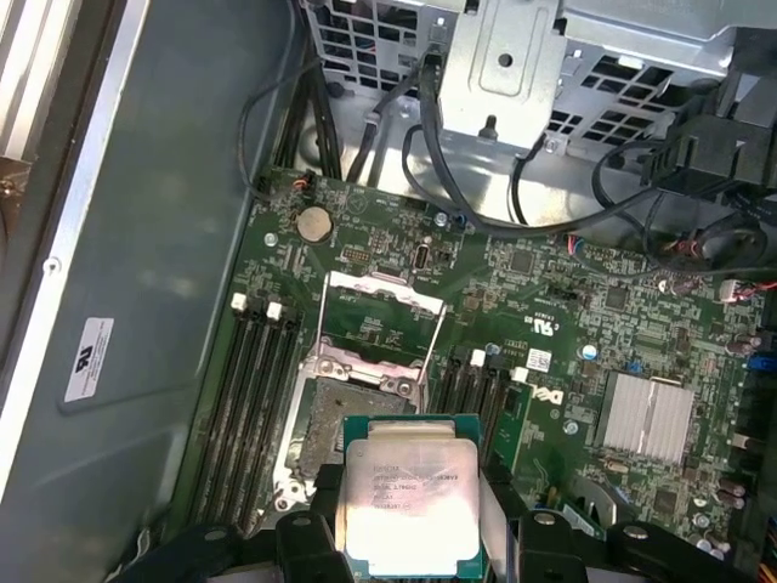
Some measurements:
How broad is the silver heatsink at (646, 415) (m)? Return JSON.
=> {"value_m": 0.046}
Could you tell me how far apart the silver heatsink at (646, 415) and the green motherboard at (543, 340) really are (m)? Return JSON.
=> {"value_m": 0.068}
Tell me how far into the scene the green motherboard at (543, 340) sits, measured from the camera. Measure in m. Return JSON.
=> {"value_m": 0.278}
